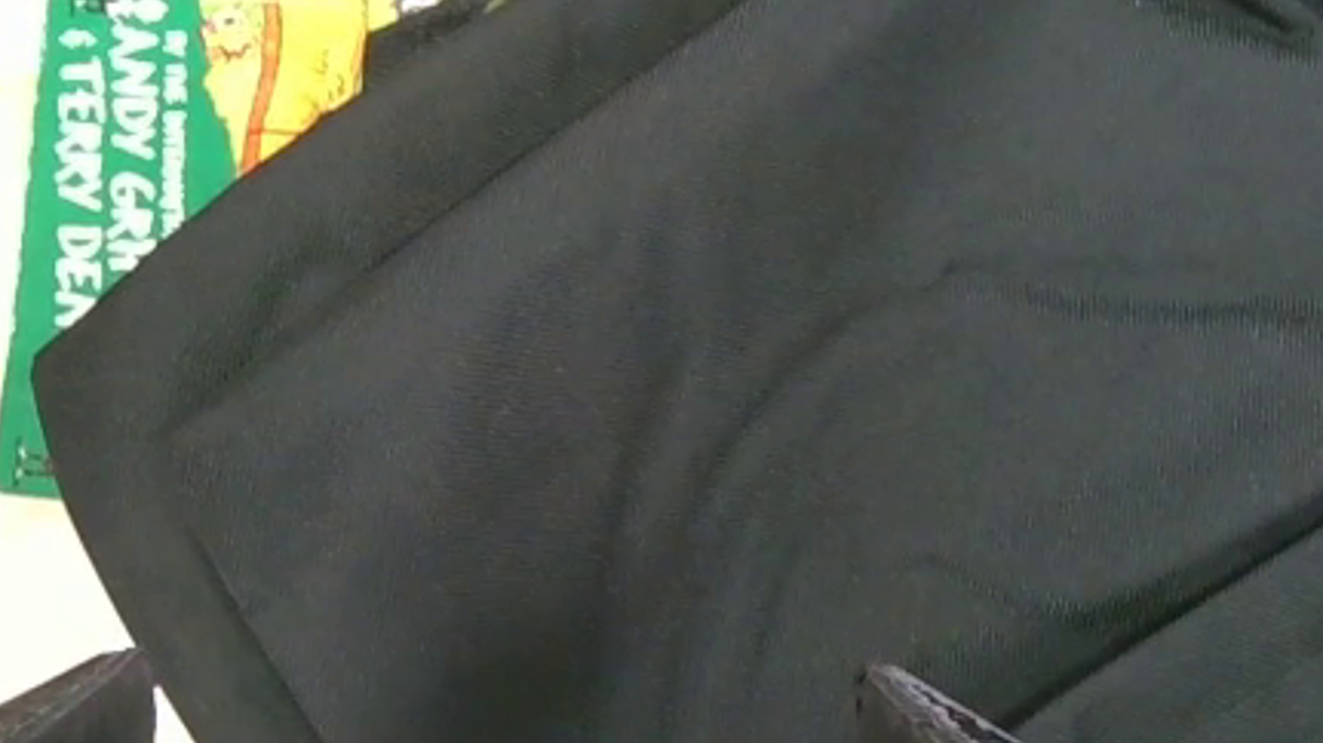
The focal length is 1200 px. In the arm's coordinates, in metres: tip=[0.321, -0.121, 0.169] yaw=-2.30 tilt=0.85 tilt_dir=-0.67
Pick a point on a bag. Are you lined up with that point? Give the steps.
Bag: at (950, 256)
Spot straight below the gripper: (548, 617)
Offset right in the image ≈ 0.081 m
Offset up in the image ≈ 0.072 m
Image right, in the arm's axes = (cos(yaw), sin(yaw)) = (cos(-2.30), sin(-2.30)) = (-0.666, -0.746)
Image up, in the arm's axes = (-sin(yaw), cos(yaw)) = (0.746, -0.666)
Move = offset right × image right + offset up × image up = 0.081 × (-0.666, -0.746) + 0.072 × (0.746, -0.666) = (0.000, -0.108) m
Target = tip + move = (0.321, -0.121) + (0.000, -0.108) = (0.321, -0.229) m
Distance to move = √(0.000² + (-0.108)²) = 0.108 m
Lined up (within 0.02 m)? 0.108 ≥ 0.02, so no
